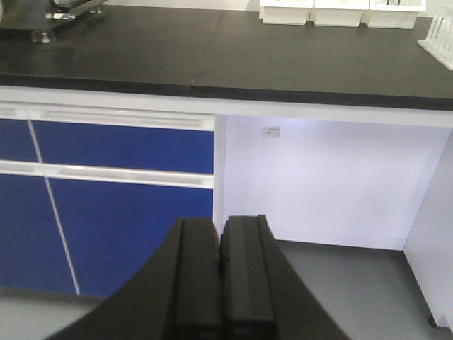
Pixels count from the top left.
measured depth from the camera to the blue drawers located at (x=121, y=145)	75.4 cm.
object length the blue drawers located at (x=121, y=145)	38.2 cm.
